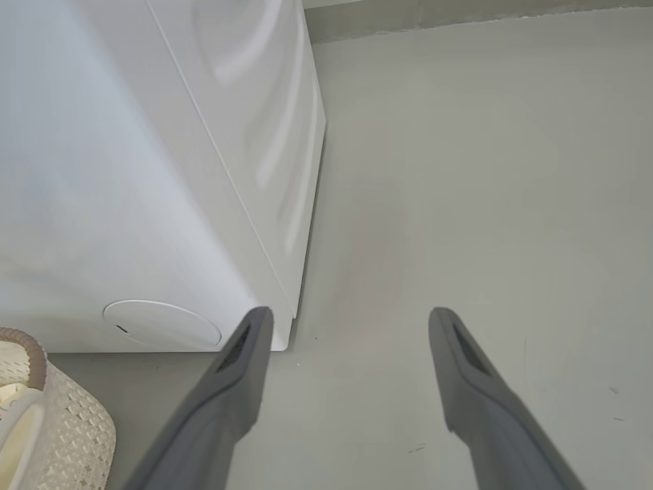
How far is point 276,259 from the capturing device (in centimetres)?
37.2

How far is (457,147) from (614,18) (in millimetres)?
489

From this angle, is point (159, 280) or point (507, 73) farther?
point (507, 73)

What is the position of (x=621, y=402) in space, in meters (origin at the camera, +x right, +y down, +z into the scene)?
(0.249, 0.133, 0.323)

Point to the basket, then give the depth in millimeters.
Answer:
(73, 440), 327 millimeters

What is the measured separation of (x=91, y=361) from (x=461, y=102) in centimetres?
63.6

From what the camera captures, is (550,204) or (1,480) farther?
(550,204)

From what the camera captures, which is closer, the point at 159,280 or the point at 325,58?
the point at 159,280

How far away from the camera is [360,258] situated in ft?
1.567

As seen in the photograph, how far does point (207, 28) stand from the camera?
0.259 meters

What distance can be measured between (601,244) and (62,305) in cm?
53.8

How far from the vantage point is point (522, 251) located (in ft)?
1.443

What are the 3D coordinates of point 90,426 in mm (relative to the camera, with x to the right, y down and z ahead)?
(-211, 162, 355)

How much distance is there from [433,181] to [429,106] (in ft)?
0.603

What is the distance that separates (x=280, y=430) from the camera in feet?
1.197

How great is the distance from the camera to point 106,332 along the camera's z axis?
0.386 metres

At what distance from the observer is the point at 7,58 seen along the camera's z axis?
0.550 ft

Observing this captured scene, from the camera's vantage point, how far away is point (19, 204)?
24.4 cm
